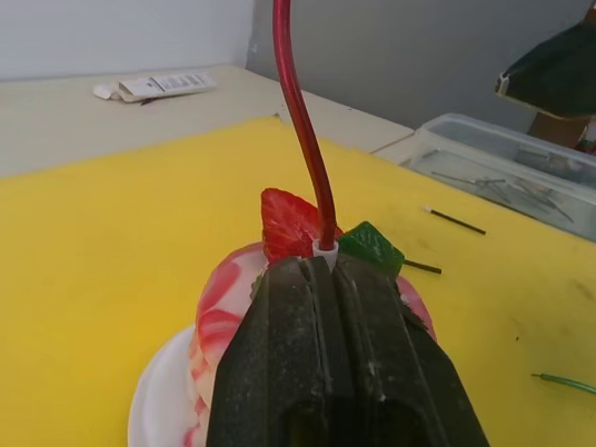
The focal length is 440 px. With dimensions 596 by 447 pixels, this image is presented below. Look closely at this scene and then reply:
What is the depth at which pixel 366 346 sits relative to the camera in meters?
0.062

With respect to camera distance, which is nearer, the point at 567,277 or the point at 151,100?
the point at 567,277

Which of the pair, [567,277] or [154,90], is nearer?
[567,277]

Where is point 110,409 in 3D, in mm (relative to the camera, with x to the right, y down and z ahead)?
(-75, 74, 170)

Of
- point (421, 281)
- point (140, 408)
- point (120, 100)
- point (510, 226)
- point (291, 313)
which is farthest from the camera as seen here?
point (120, 100)

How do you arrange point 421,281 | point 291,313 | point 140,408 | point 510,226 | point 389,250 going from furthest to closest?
point 510,226
point 421,281
point 140,408
point 389,250
point 291,313

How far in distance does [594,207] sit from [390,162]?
0.645 ft

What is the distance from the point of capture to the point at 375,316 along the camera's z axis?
0.067 m

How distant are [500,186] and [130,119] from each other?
0.407 m

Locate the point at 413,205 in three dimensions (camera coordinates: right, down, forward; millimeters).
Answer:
(102, -17, 397)

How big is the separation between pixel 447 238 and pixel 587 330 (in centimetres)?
11.2

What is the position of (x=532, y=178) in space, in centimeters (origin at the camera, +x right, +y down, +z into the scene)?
(23.7, -4.6, 45.3)

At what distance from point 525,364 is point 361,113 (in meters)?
0.537

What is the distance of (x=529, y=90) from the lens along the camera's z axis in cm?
14.0

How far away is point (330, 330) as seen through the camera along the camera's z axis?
0.214ft

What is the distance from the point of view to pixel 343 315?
69 mm

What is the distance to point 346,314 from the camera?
6.9 centimetres

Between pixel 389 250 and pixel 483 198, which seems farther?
pixel 483 198

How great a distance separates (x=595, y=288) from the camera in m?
0.332

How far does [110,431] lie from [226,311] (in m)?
0.081

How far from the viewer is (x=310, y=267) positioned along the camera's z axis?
0.259 ft

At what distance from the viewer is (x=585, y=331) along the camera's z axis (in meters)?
0.280

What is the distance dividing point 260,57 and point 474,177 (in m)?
0.544
